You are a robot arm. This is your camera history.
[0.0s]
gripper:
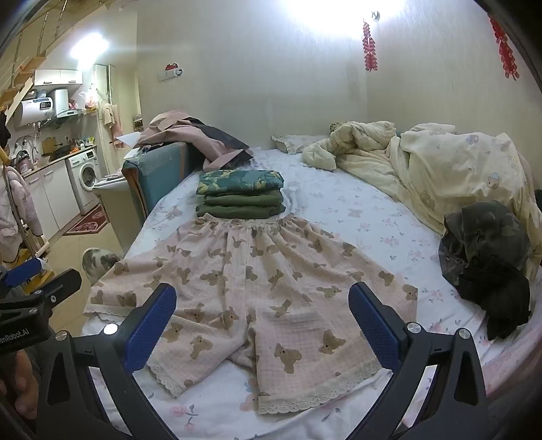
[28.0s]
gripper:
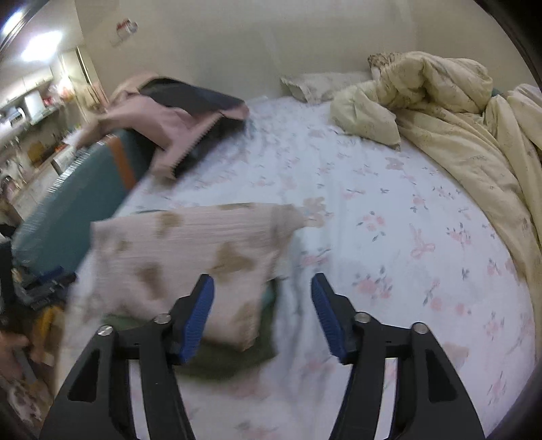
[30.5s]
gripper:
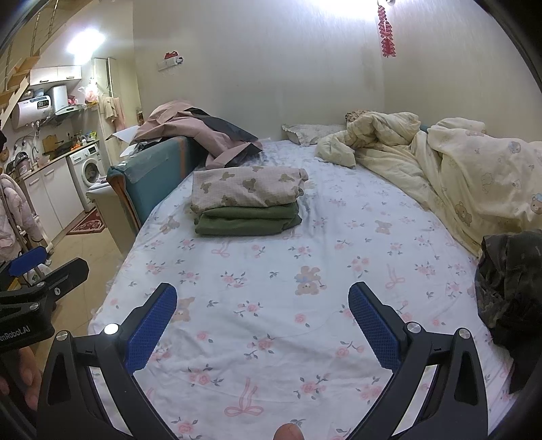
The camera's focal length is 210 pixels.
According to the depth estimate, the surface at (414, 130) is 0.7 meters from the camera.
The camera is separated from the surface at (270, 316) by 0.3 meters.
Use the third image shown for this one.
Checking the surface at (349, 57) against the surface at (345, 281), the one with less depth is the surface at (345, 281).
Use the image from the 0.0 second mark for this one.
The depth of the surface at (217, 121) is 1.6 meters.
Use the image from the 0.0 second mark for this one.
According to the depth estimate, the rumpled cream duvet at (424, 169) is 0.5 meters from the camera.
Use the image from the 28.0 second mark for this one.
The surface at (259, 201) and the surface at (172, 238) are 0.2 meters apart.
